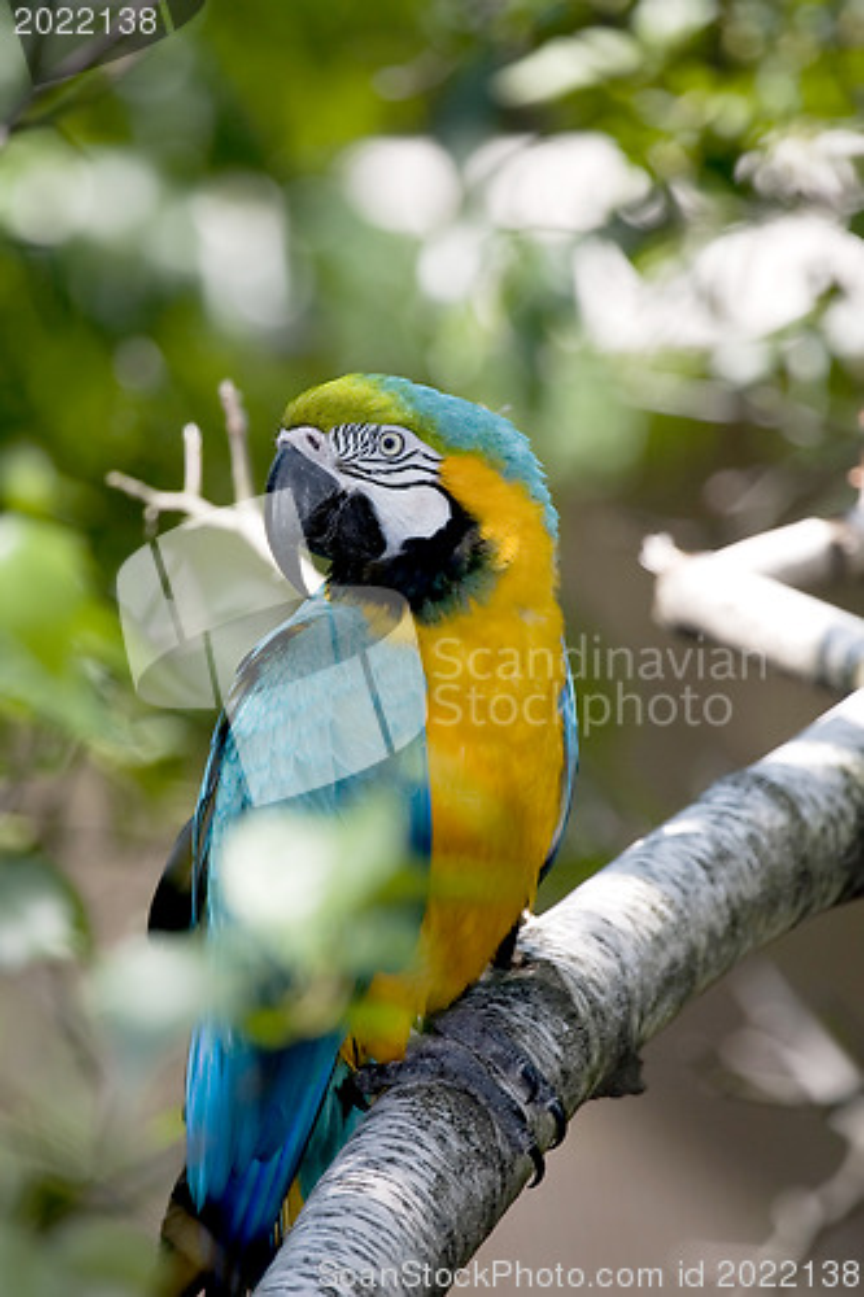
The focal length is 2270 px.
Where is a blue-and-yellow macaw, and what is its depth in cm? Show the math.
Pixel: (377, 732)
Endpoints: (245, 1285), (463, 405)
Apparent size = sqrt((463 - 245)^2 + (1285 - 405)^2) = 907 px
Actual size ≈ 40.0 cm
Depth = focal length * actual size / apparent size = 2270 * 40.0 / 907 = 100.1 cm
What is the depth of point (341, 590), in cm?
101.6
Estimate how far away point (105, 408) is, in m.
1.150
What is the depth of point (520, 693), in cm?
101.9
